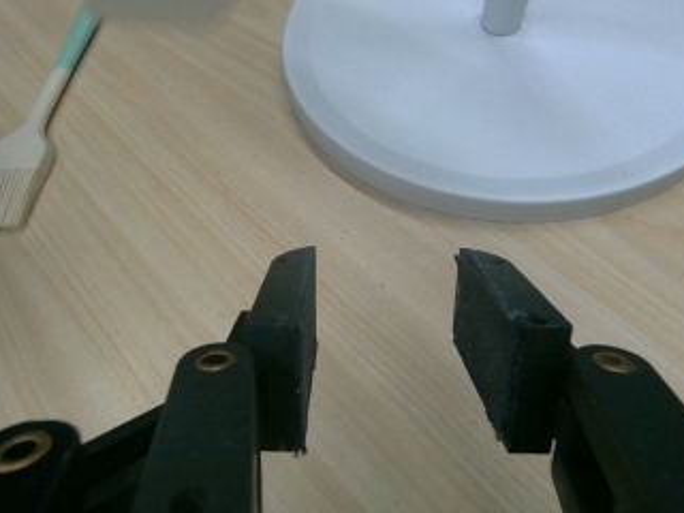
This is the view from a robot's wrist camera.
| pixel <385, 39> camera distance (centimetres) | 22.0 |
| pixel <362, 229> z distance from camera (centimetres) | 18.2 |
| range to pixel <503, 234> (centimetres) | 17.4 |
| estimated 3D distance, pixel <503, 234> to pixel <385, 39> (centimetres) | 11.3 |
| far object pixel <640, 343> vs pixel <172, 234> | pixel <172, 234> |
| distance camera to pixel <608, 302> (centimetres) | 15.7 |
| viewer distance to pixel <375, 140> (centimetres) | 19.0 |
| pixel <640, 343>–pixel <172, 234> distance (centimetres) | 17.5 |
